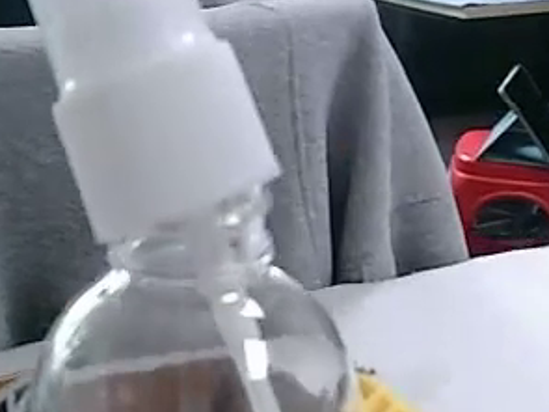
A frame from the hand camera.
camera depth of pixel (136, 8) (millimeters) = 95
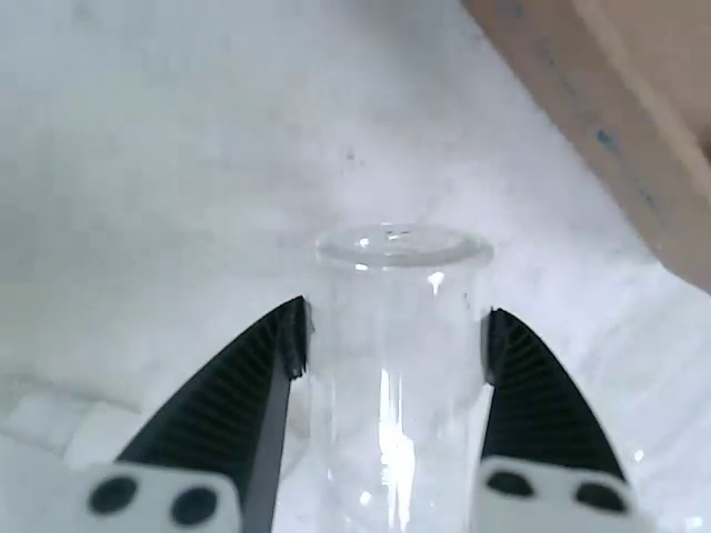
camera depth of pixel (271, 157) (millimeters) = 159
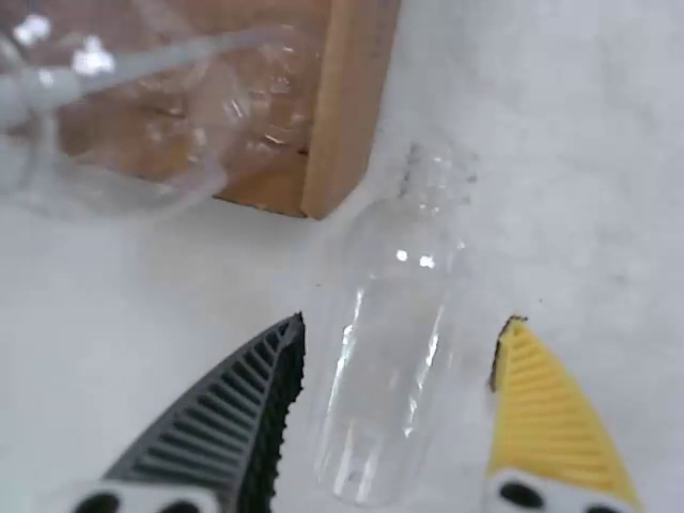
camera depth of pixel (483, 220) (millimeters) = 157
